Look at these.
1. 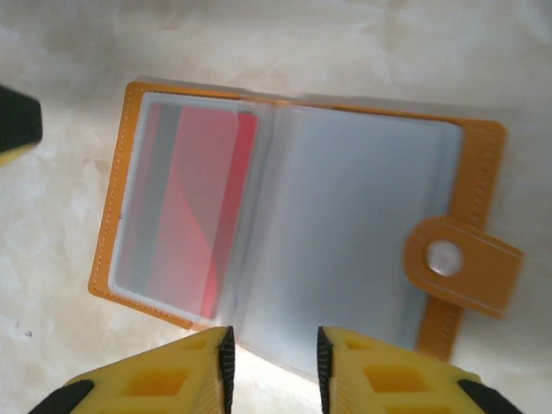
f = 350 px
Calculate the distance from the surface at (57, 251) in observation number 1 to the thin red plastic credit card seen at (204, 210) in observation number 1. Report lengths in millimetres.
98

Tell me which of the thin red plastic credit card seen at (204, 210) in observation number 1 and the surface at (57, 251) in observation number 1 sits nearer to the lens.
thin red plastic credit card seen at (204, 210) in observation number 1

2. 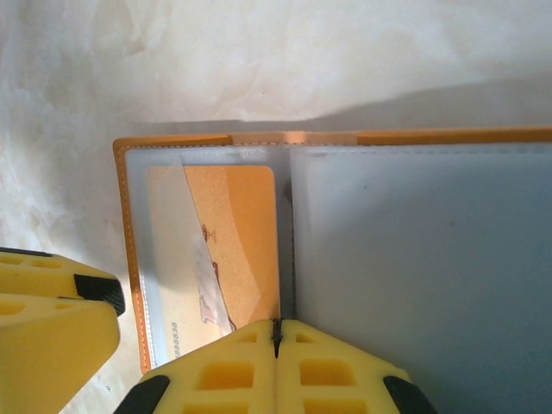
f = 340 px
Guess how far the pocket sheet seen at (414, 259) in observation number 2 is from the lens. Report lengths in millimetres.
72

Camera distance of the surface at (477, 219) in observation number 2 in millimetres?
64

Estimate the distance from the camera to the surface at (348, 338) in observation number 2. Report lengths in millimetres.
84

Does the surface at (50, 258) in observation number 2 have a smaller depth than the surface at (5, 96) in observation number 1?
No

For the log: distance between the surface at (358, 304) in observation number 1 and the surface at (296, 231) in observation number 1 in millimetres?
34

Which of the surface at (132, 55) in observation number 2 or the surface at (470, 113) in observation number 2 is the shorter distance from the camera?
surface at (470, 113) in observation number 2

